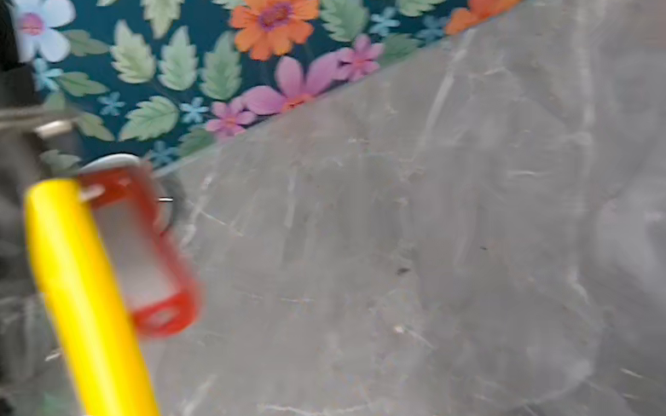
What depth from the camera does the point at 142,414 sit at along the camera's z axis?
0.06 metres

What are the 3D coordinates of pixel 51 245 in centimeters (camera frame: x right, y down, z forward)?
(-3.4, 0.4, 6.4)

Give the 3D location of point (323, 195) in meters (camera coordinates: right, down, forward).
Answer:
(-0.012, -0.010, 0.564)

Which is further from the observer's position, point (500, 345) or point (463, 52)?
point (463, 52)

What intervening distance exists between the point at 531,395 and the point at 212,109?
47.0 cm

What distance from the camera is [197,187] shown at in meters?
0.61

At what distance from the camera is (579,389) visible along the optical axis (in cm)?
40.3

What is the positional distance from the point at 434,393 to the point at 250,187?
0.892 feet

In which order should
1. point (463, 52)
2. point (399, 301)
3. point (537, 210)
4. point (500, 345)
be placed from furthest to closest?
point (463, 52) > point (537, 210) > point (399, 301) > point (500, 345)

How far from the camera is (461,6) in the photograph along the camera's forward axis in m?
0.78

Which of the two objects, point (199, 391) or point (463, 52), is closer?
point (199, 391)

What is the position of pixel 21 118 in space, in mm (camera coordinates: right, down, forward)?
(-59, -16, 100)

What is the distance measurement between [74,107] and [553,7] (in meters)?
0.54

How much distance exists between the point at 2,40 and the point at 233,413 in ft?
1.07

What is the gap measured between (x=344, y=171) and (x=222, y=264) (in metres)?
0.15

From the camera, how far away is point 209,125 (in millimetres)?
723

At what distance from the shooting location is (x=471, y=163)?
1.830 feet

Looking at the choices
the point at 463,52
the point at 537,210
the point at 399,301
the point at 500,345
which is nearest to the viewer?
the point at 500,345

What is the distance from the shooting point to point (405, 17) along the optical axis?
0.75 meters

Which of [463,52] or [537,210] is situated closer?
[537,210]

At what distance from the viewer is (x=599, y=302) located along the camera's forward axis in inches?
17.47

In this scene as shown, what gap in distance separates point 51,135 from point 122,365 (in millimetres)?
59

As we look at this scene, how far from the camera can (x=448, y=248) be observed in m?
0.49
